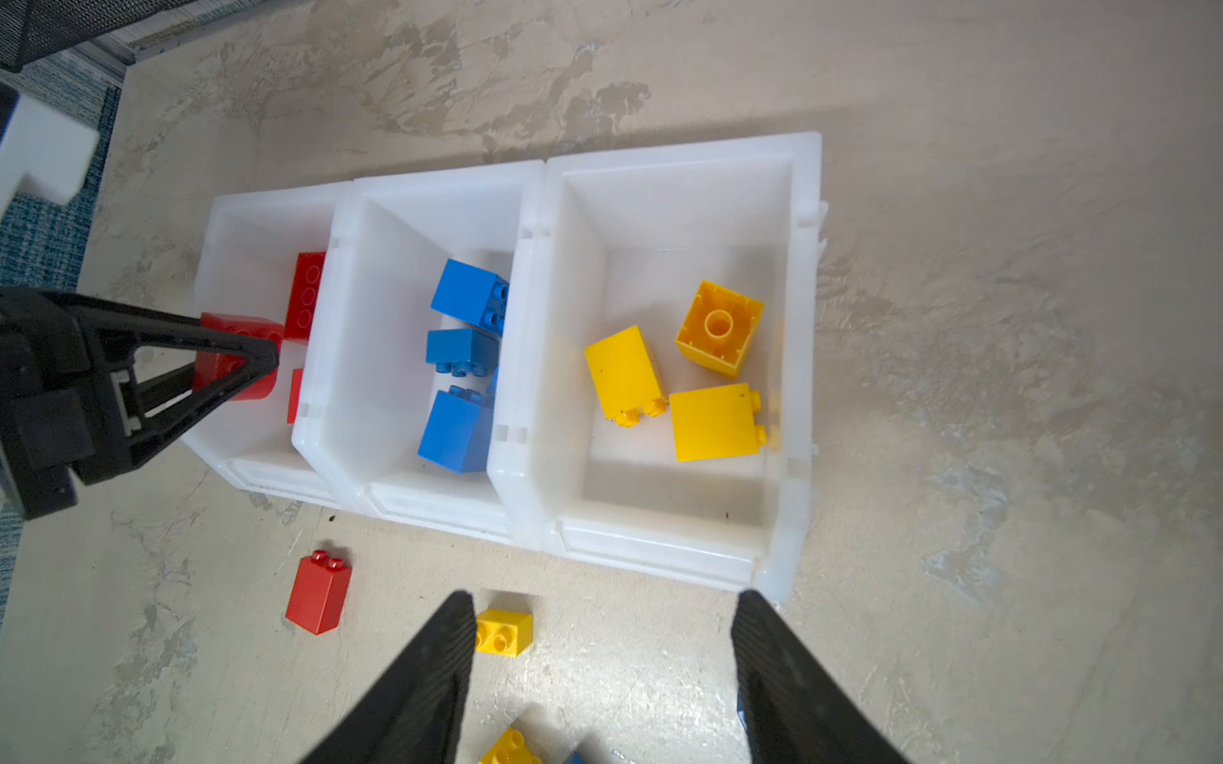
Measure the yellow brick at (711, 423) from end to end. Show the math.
True size ≈ 3.8 cm
Opposite edges: (673, 428), (753, 418)
Size in the image = √((753 − 673)² + (428 − 418)²) = 81 px
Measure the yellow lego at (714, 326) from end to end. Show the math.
True size ≈ 3.3 cm
Opposite edges: (687, 315), (750, 342)
Size in the image = √((750 − 687)² + (342 − 315)²) = 69 px
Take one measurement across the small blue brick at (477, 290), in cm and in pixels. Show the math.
True size ≈ 3.2 cm
Opposite edges: (464, 321), (486, 270)
Size in the image = √((486 − 464)² + (321 − 270)²) = 56 px
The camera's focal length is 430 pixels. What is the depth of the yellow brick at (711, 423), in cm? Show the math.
Depth = focal length × true size ÷ size in the image = 430 × 3.8 ÷ 81 = 20.2 cm
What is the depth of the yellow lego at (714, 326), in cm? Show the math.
Depth = focal length × true size ÷ size in the image = 430 × 3.3 ÷ 69 = 20.6 cm
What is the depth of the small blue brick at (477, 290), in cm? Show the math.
Depth = focal length × true size ÷ size in the image = 430 × 3.2 ÷ 56 = 24.6 cm
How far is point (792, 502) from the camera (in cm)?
15.5
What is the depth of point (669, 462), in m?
0.243
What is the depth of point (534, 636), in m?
0.256
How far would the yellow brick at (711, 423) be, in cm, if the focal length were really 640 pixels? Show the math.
Depth = focal length × true size ÷ size in the image = 640 × 3.8 ÷ 81 = 30.0 cm
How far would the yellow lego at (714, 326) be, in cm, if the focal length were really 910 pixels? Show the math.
Depth = focal length × true size ÷ size in the image = 910 × 3.3 ÷ 69 = 43.5 cm
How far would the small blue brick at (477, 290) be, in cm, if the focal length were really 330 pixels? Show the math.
Depth = focal length × true size ÷ size in the image = 330 × 3.2 ÷ 56 = 18.9 cm
